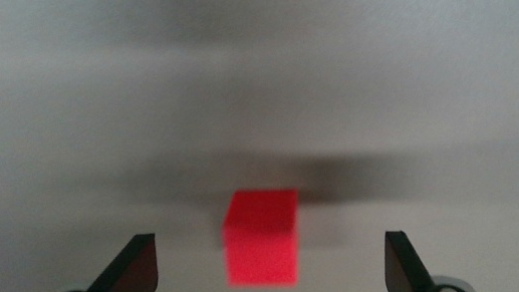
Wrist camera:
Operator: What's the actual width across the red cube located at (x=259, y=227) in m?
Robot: Close to 0.036 m.
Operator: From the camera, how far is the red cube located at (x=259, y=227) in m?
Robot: It's 0.187 m away.
